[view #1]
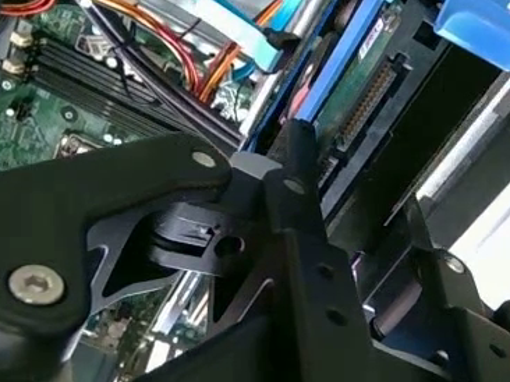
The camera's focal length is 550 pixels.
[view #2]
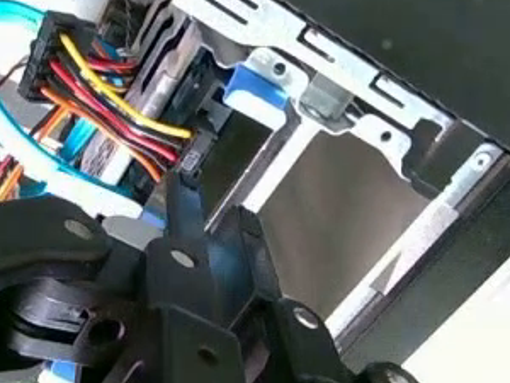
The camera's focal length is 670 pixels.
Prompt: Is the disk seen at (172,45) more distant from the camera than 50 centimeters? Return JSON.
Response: {"result": false}

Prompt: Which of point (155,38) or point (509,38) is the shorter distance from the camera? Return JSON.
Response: {"result": "point (509,38)"}

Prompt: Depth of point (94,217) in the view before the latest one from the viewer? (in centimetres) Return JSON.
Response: {"result_cm": 8.6}

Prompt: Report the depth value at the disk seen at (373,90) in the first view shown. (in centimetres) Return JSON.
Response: {"result_cm": 13.3}

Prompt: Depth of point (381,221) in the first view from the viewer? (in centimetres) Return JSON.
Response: {"result_cm": 14.0}

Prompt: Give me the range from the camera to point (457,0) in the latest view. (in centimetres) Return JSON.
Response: {"result_cm": 16.1}

